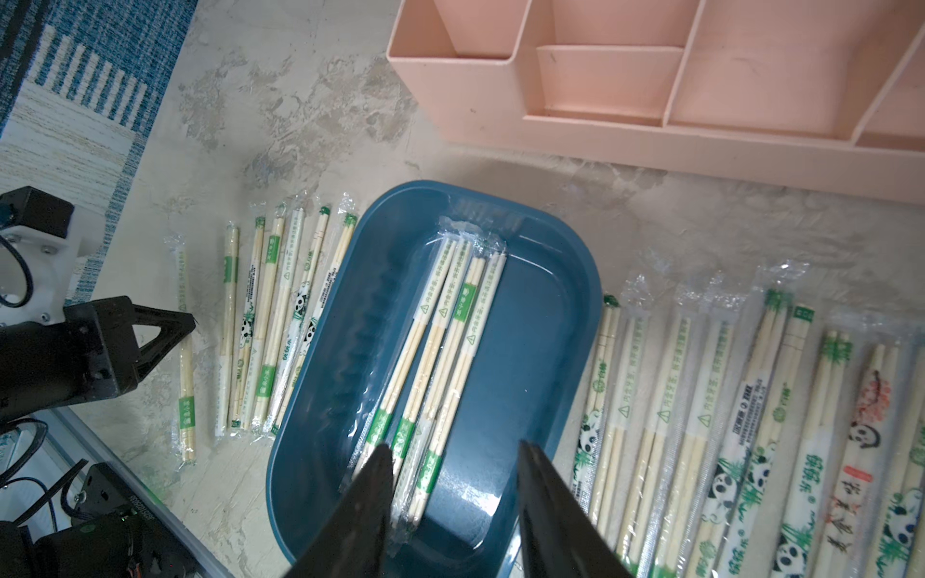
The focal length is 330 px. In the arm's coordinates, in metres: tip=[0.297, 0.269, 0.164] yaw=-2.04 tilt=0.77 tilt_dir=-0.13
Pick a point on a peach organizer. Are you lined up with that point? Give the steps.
Peach organizer: pixel (762, 91)
Where the gripper would land if lowered straight down: (522, 416)
Gap right in the image ≈ 0.148 m
Gap up in the image ≈ 0.172 m
Image right, in the arm's axes = (cos(yaw), sin(yaw)) = (cos(-2.04), sin(-2.04)) = (-0.452, -0.892)
Image up, in the arm's axes = (-sin(yaw), cos(yaw)) = (0.892, -0.452)
Move = gap right · image right + gap up · image up = 0.148 · (-0.452, -0.892) + 0.172 · (0.892, -0.452) = (0.087, -0.210) m
Goal = tip + move = (0.297, 0.269) + (0.087, -0.210) = (0.384, 0.059) m
Distance to move = √(0.087² + (-0.210)²) = 0.227 m
Lined up (within 0.02 m)? 0.227 ≥ 0.02, so no
